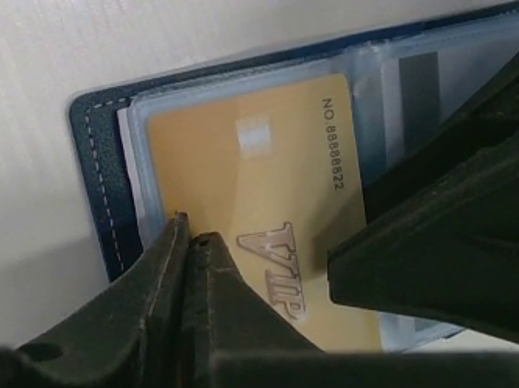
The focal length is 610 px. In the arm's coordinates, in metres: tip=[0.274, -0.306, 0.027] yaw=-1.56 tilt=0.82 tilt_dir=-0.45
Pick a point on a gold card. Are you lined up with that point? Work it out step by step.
Gold card: at (262, 170)
Going straight down, the gripper lands at: (175, 234)
Gap right in the picture: about 0.020 m
Gap up in the picture: about 0.017 m
Picture right, in the arm's axes = (cos(yaw), sin(yaw)) = (cos(-1.56), sin(-1.56)) = (0.011, -1.000)
Picture up, in the arm's axes = (-sin(yaw), cos(yaw)) = (1.000, 0.011)
Move = gap right * picture right + gap up * picture up = 0.020 * (0.011, -1.000) + 0.017 * (1.000, 0.011) = (0.017, -0.020) m
Target = tip + move = (0.274, -0.306) + (0.017, -0.020) = (0.291, -0.326) m
Distance to move = sqrt(0.017^2 + (-0.020)^2) = 0.026 m
Lined up (within 0.02 m)? 0.026 >= 0.02, so no
